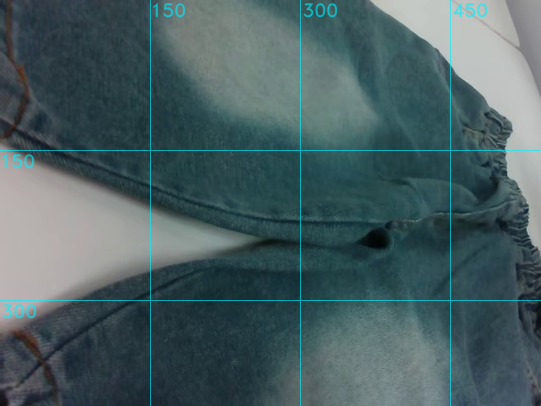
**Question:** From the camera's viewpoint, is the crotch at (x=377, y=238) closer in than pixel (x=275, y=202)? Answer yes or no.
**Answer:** No

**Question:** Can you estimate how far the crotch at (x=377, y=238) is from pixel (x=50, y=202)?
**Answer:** Approx. 193 millimetres

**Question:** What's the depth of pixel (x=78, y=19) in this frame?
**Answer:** Approx. 217 millimetres

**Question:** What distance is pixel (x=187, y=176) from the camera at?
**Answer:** Approx. 233 millimetres

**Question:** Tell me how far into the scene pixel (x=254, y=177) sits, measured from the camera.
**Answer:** Approx. 267 millimetres

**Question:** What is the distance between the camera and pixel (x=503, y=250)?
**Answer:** Approx. 462 millimetres

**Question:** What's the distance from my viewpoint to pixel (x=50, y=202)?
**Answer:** Approx. 186 millimetres

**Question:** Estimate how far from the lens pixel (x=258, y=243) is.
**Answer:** Approx. 255 millimetres

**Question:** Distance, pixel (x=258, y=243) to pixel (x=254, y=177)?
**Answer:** Approx. 36 millimetres

